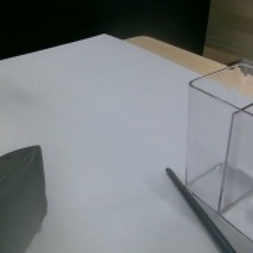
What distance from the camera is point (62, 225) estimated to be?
0.242 metres

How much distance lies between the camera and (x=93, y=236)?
0.756 feet

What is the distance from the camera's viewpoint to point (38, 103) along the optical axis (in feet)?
1.367

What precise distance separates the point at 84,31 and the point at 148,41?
42.9 centimetres

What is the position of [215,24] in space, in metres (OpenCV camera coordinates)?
(0.501, -0.570, 1.696)

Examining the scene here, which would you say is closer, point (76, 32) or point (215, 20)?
point (76, 32)

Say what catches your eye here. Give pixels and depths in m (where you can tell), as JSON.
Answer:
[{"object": "loose pencil", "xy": [217, 239], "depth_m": 0.214}, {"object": "clear organizer", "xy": [245, 162]}]

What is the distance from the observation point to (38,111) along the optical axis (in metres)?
0.400

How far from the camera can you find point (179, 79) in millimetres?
454

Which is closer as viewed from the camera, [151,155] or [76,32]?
[151,155]

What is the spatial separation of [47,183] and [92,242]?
0.271 feet

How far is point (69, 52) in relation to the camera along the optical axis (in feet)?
1.885

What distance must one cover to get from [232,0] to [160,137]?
147.5 centimetres

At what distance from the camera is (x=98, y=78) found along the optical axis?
0.474 meters

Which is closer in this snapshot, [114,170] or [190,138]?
[190,138]

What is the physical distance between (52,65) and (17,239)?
1.585 ft

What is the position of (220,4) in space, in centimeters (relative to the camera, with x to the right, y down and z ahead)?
(50.2, -65.1, 162.5)

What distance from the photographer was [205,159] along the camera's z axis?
22.5 cm
